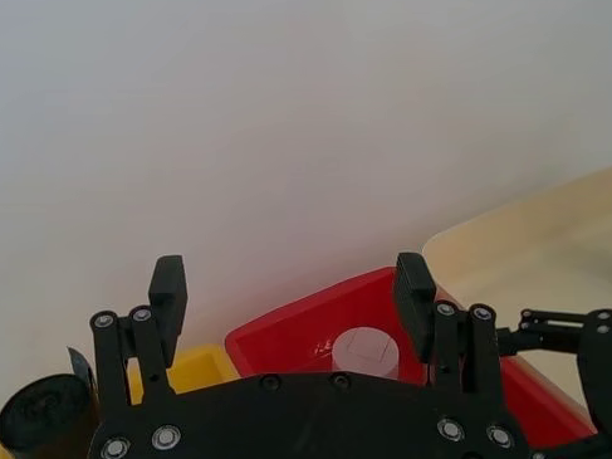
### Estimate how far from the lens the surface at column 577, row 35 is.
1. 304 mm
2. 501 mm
2

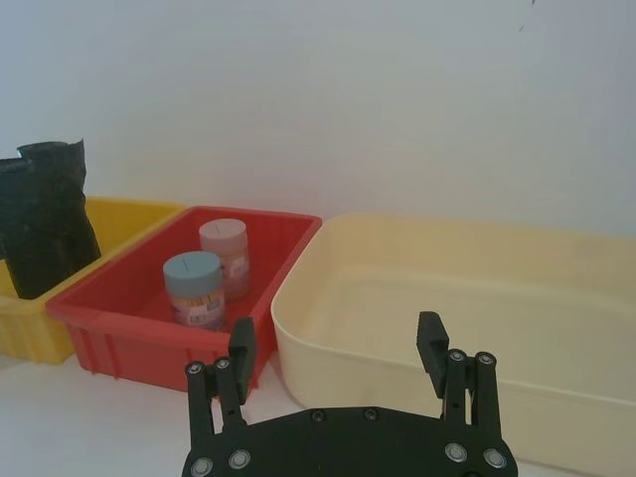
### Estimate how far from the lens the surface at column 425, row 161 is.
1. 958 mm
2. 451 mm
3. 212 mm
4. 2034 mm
2

